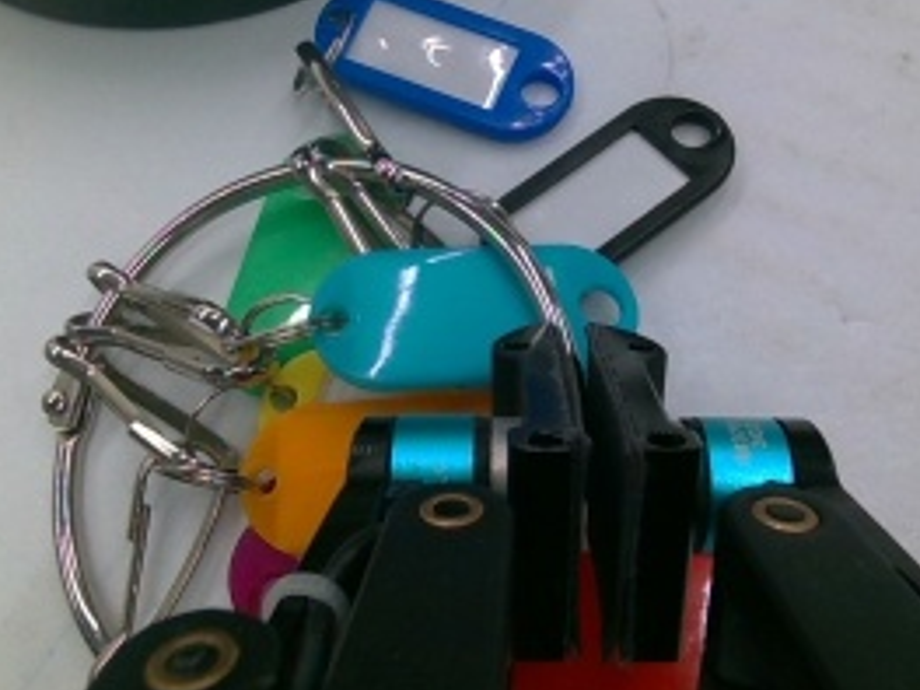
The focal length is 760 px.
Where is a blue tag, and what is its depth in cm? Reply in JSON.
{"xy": [421, 50], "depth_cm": 13.8}
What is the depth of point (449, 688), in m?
0.05
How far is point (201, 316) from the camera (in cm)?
12.0
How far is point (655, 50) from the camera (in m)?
0.14
